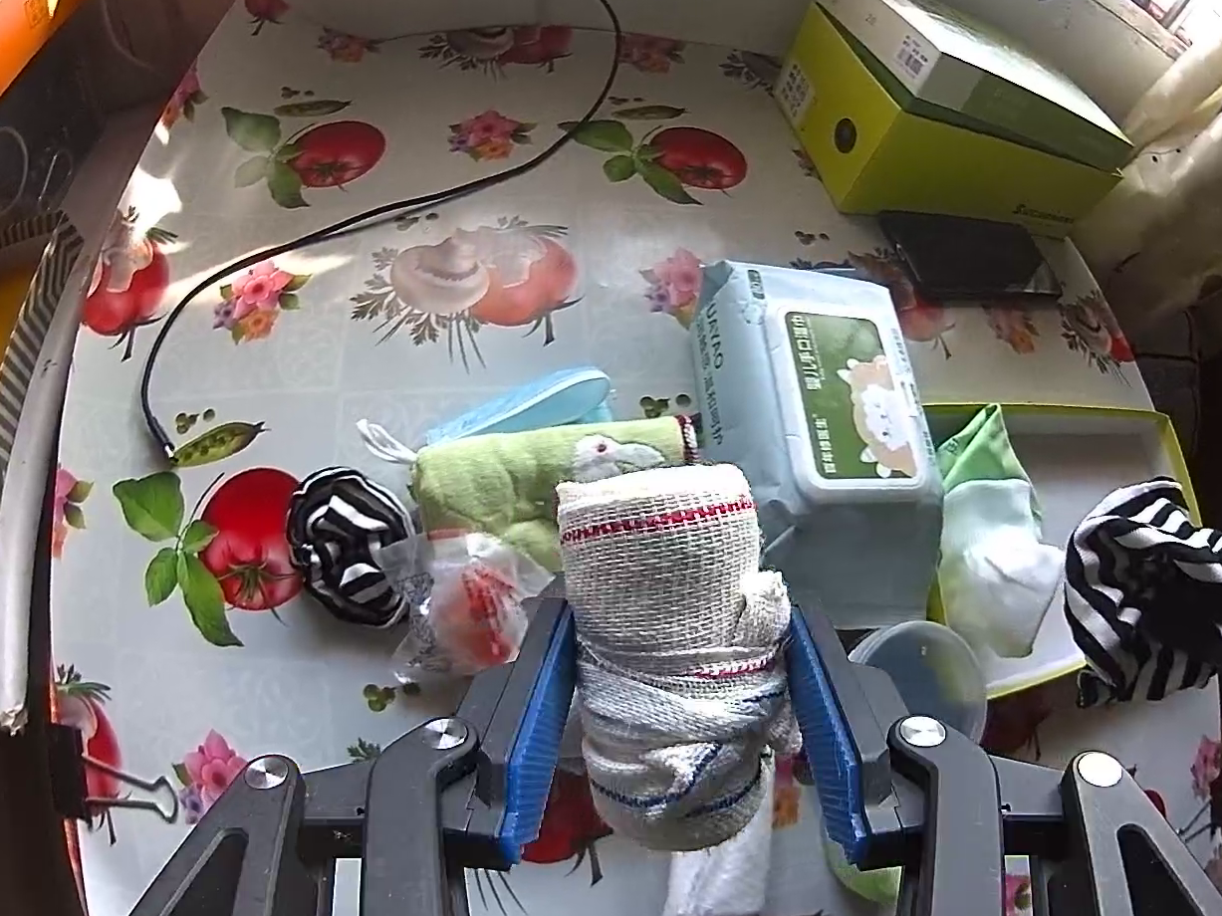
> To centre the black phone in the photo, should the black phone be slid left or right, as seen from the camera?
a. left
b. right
a
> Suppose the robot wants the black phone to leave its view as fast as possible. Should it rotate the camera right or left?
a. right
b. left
b
